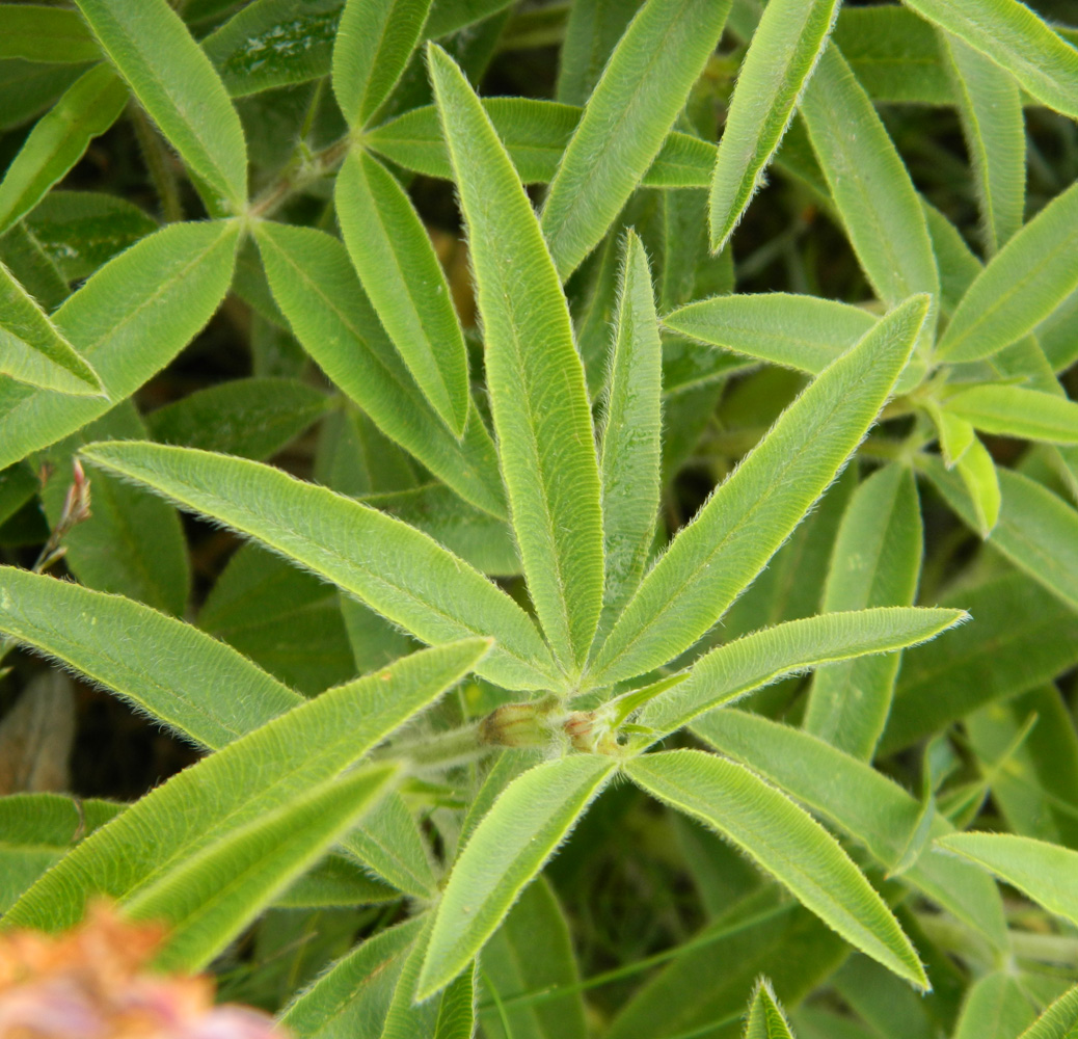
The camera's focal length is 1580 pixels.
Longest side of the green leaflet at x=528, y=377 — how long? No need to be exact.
47 millimeters or so.
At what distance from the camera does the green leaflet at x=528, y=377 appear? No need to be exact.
Somewhere near 117 millimeters.
